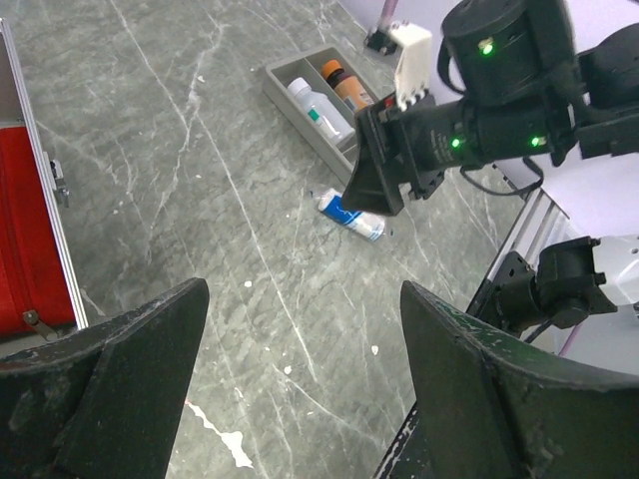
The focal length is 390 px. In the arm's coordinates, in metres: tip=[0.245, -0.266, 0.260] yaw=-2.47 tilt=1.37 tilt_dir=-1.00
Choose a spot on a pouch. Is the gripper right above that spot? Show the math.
Pouch: pixel (25, 239)
Where the gripper would land: (203, 377)
Gap right in the picture ≈ -0.155 m
Gap up in the picture ≈ 0.086 m
Picture right, in the arm's axes = (cos(yaw), sin(yaw)) = (cos(-2.47), sin(-2.47)) = (-0.783, -0.622)
Picture up, in the arm's axes = (-sin(yaw), cos(yaw)) = (0.622, -0.783)
Move = gap right × picture right + gap up × picture up = -0.155 × (-0.783, -0.622) + 0.086 × (0.622, -0.783) = (0.175, 0.029) m
Target = tip + move = (0.245, -0.266) + (0.175, 0.029) = (0.420, -0.237) m
Length of the move = √(0.175² + 0.029²) = 0.177 m
Lined up (within 0.02 m)? 0.177 ≥ 0.02, so no
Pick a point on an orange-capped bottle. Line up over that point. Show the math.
Orange-capped bottle: pixel (347, 85)
Where the gripper would land: (203, 377)
Gap right in the picture ≈ 0.133 m
Gap up in the picture ≈ 0.382 m
Picture right, in the arm's axes = (cos(yaw), sin(yaw)) = (cos(-2.47), sin(-2.47)) = (-0.783, -0.622)
Picture up, in the arm's axes = (-sin(yaw), cos(yaw)) = (0.622, -0.783)
Move = gap right × picture right + gap up × picture up = 0.133 × (-0.783, -0.622) + 0.382 × (0.622, -0.783) = (0.133, -0.382) m
Target = tip + move = (0.245, -0.266) + (0.133, -0.382) = (0.378, -0.648) m
Length of the move = √(0.133² + (-0.382)²) = 0.404 m
Lined up before the move (within 0.02 m)? 0.404 ≥ 0.02, so no
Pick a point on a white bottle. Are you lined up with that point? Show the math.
White bottle: pixel (318, 108)
Where the gripper would land: (203, 377)
Gap right in the picture ≈ 0.089 m
Gap up in the picture ≈ 0.323 m
Picture right, in the arm's axes = (cos(yaw), sin(yaw)) = (cos(-2.47), sin(-2.47)) = (-0.783, -0.622)
Picture up, in the arm's axes = (-sin(yaw), cos(yaw)) = (0.622, -0.783)
Move = gap right × picture right + gap up × picture up = 0.089 × (-0.783, -0.622) + 0.323 × (0.622, -0.783) = (0.131, -0.308) m
Target = tip + move = (0.245, -0.266) + (0.131, -0.308) = (0.376, -0.574) m
Length of the move = √(0.131² + (-0.308)²) = 0.335 m
Lined up (within 0.02 m)? 0.335 ≥ 0.02, so no
